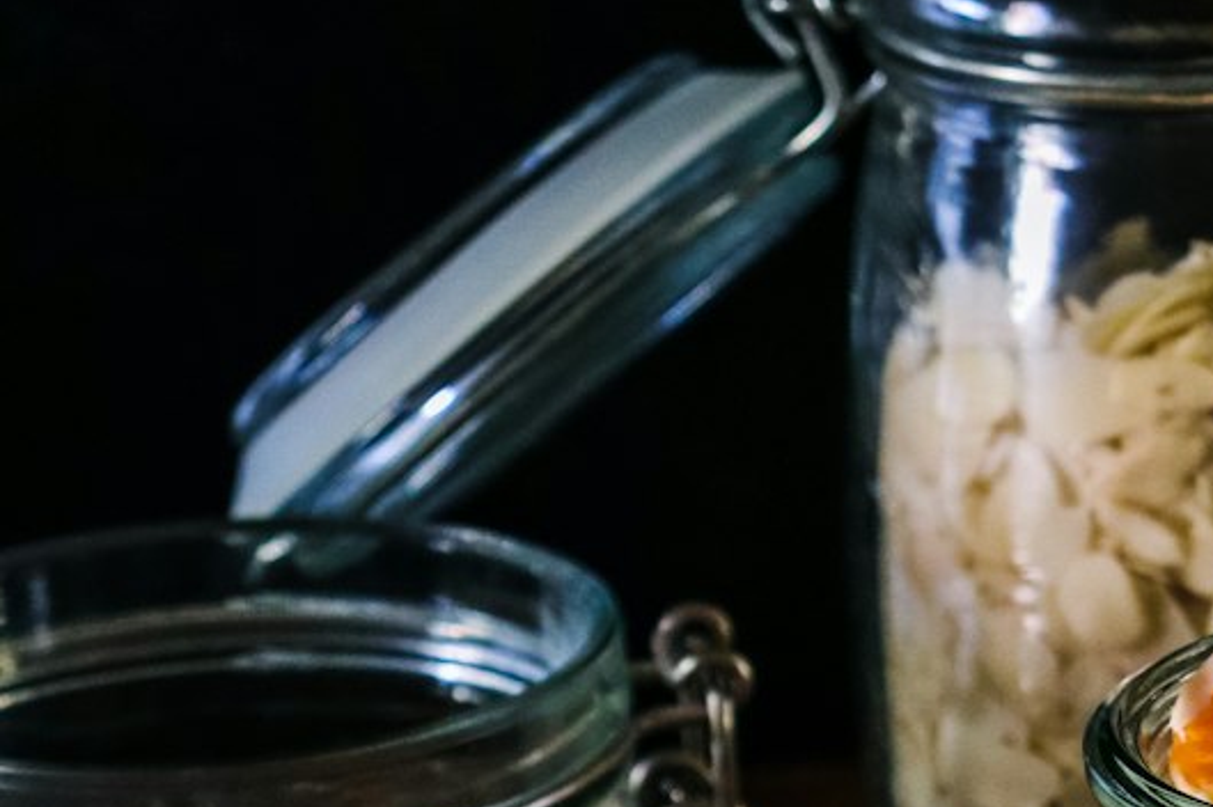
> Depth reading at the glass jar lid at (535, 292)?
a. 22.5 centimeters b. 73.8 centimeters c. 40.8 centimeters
b. 73.8 centimeters
